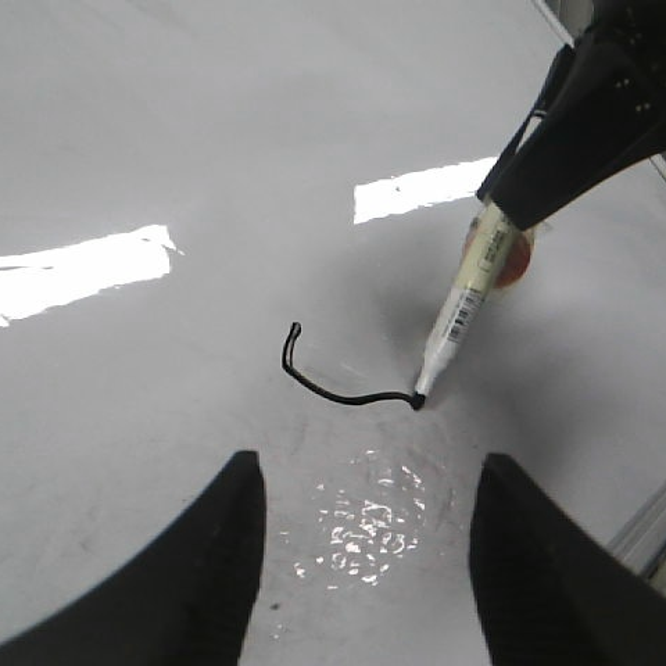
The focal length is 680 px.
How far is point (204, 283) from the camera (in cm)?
26.1
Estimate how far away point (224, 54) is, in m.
0.346
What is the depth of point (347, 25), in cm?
43.0
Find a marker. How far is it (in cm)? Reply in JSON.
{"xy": [484, 260], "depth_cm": 27.9}
